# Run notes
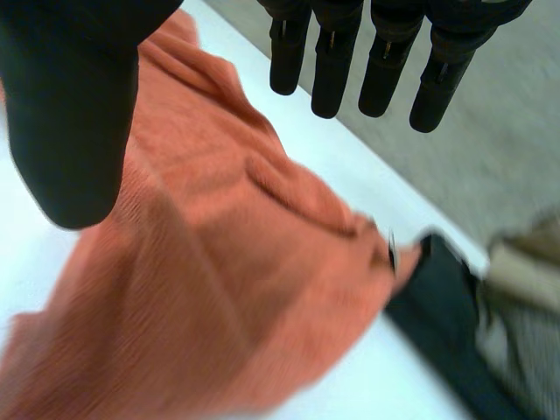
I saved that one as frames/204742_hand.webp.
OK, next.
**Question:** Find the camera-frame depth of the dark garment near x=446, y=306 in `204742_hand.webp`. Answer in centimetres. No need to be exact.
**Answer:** 28

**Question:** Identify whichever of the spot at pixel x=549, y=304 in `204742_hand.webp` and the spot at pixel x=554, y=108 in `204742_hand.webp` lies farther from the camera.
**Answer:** spot at pixel x=554, y=108 in `204742_hand.webp`

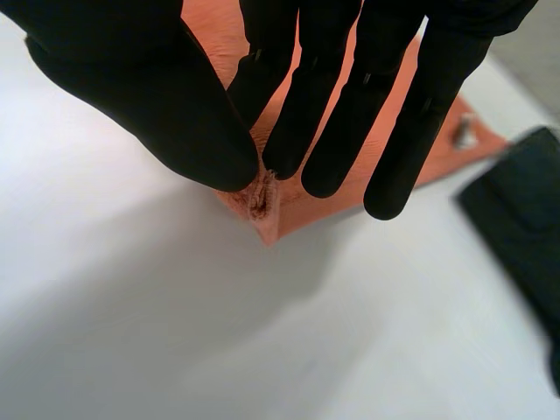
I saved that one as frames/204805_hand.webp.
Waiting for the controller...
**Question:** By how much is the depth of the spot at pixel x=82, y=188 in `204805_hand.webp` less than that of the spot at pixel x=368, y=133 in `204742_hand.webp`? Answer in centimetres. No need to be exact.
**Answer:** 51

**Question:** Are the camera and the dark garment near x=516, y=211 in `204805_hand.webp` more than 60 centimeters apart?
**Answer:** no

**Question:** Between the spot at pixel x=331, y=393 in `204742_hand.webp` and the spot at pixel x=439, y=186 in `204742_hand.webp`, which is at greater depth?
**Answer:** spot at pixel x=439, y=186 in `204742_hand.webp`

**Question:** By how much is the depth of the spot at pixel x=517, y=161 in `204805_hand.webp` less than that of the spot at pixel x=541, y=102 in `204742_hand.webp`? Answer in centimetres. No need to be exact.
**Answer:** 29

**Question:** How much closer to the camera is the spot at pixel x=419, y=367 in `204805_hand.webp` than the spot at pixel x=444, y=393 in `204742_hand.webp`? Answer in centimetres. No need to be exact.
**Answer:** 9

